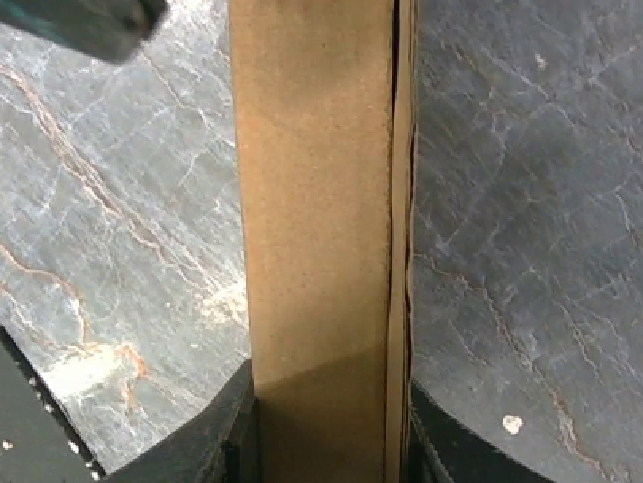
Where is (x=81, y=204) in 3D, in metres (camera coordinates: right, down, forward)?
(-0.077, -0.012, 0.203)

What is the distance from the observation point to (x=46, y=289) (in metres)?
0.215

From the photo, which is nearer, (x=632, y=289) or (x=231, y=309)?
(x=632, y=289)

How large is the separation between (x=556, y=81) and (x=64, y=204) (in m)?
0.154

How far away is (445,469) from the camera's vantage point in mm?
80

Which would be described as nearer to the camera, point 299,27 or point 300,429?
point 299,27

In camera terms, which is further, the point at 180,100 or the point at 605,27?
the point at 180,100

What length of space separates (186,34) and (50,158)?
0.060 metres

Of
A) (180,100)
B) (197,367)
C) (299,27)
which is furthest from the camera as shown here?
(197,367)

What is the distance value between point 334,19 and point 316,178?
0.074ft

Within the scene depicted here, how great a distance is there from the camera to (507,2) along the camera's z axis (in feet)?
0.544

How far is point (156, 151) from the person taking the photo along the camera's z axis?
0.194m

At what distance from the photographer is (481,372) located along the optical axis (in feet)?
0.643

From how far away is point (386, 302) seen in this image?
0.332 feet

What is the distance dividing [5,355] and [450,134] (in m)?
0.175

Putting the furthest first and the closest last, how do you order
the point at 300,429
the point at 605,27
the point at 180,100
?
the point at 180,100
the point at 605,27
the point at 300,429

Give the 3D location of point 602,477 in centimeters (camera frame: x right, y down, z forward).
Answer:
(9.4, 7.9, 19.9)

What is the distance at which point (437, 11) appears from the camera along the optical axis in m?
0.169

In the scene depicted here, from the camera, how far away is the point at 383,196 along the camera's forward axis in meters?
0.096

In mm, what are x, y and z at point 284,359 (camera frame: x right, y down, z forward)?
(-6, 21, 108)

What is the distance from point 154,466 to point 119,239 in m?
0.133

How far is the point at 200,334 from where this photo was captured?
209 millimetres

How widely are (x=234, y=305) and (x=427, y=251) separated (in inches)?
2.58
